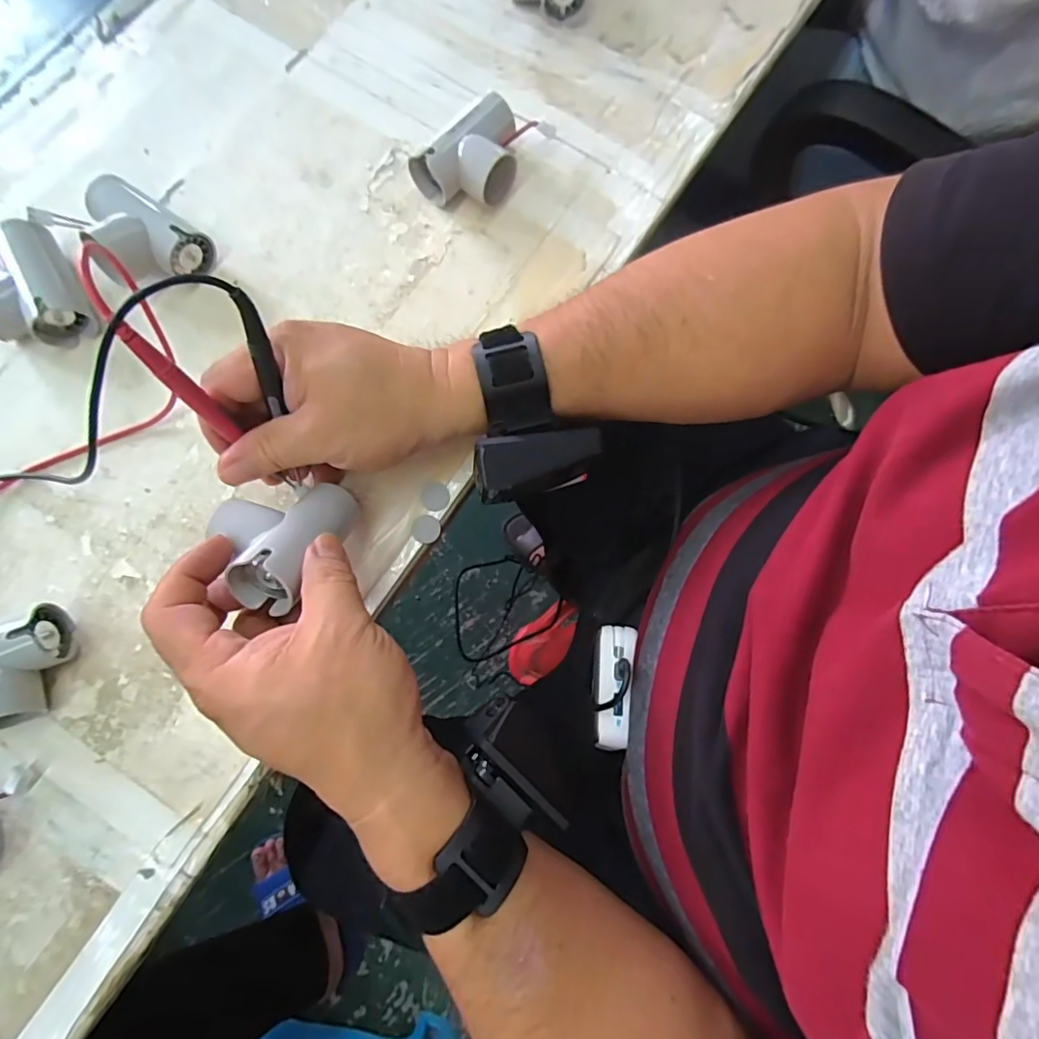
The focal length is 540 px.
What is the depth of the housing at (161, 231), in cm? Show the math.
Edge pixels: (87, 188), (209, 273)
Real size ≈ 9.6 cm
Size in pixels = √((209 − 87)² + (273 − 188)²) = 149 px
Distance from the camera = focal length × real size ÷ size in pixels = 540 × 9.6 ÷ 149 = 34.8 cm
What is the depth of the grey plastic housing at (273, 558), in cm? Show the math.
Edge pixels: (208, 525), (356, 524)
Real size ≈ 7.8 cm
Size in pixels = √((356 − 208)² + (525 − 524)²) = 148 px
Distance from the camera = focal length × real size ÷ size in pixels = 540 × 7.8 ÷ 148 = 28.5 cm
